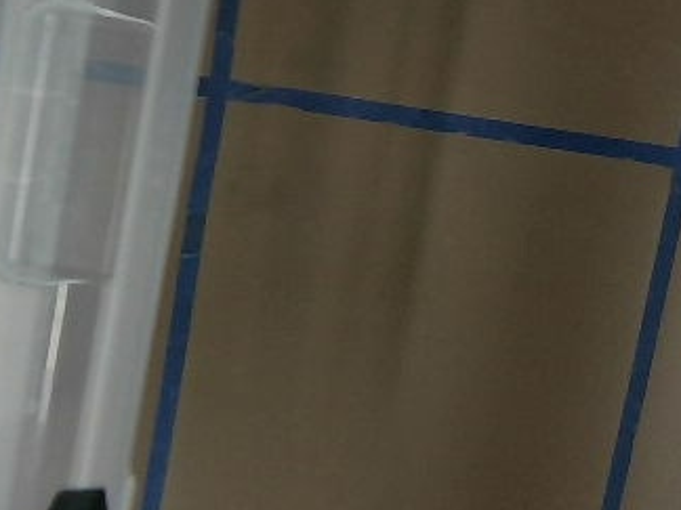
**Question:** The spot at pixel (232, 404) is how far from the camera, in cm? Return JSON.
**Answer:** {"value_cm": 50.4}

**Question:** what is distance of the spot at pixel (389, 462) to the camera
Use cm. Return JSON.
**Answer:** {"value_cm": 51.8}

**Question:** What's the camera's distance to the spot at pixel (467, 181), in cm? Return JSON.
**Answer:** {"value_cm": 48.9}

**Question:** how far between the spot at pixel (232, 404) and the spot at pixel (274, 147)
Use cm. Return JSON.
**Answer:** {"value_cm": 13.3}

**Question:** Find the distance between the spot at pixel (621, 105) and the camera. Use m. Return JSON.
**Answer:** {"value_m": 0.486}

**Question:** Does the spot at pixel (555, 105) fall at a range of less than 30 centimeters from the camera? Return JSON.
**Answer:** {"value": false}

